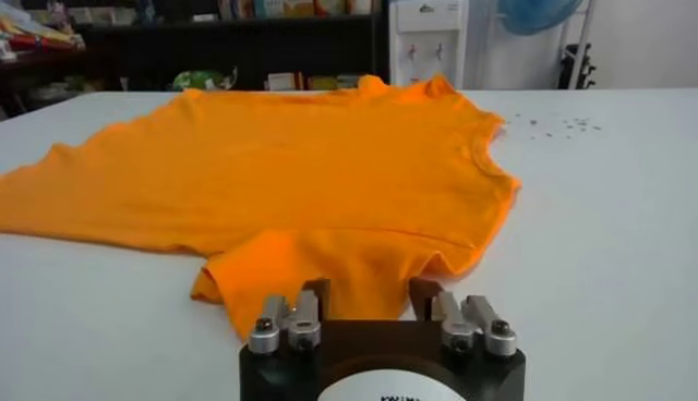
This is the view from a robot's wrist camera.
the sleeve at pixel (327, 260) distance from lens: 261 mm
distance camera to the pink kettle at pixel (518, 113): not in this picture
point (606, 360) range from camera: 179 mm
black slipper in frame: 0
range to point (39, 177): 405 mm
